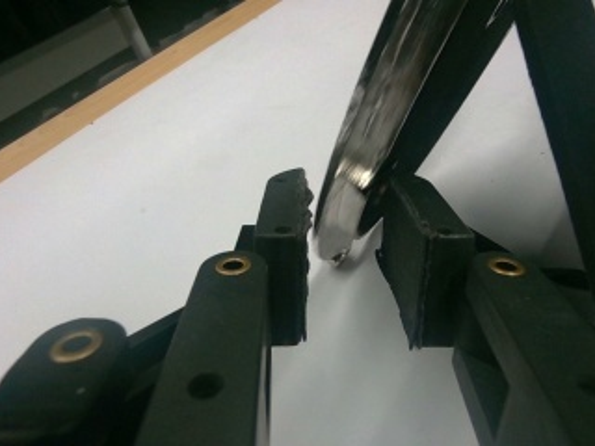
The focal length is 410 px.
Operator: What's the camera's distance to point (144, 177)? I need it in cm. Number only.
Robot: 26
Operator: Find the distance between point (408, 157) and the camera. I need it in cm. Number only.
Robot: 11
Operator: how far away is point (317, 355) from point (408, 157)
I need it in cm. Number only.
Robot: 9
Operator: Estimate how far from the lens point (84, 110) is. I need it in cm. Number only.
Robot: 40
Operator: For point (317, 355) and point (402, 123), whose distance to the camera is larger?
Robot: point (317, 355)
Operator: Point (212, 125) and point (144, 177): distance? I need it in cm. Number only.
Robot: 6
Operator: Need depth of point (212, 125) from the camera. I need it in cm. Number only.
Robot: 29
